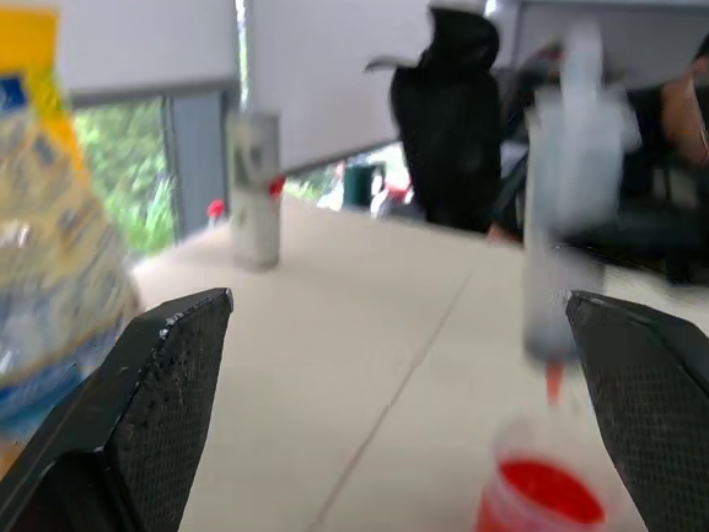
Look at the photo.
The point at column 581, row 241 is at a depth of 193 millimetres.
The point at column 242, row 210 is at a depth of 563 millimetres.
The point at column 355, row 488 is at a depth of 334 millimetres.
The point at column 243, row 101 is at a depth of 988 millimetres.
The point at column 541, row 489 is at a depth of 282 millimetres.
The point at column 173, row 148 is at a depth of 1016 millimetres.
